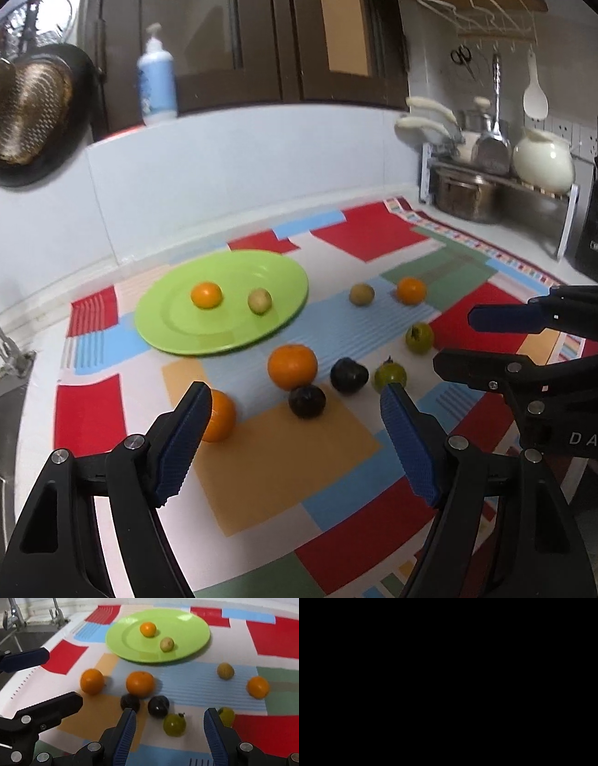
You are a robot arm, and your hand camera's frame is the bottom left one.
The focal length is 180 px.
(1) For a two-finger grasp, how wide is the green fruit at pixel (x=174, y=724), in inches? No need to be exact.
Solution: ~1 in.
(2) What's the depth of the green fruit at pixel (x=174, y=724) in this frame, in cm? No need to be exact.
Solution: ~20 cm.
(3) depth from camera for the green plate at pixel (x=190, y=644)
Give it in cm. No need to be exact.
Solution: ~34 cm.
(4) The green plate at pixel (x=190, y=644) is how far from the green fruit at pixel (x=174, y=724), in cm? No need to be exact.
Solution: ~18 cm.
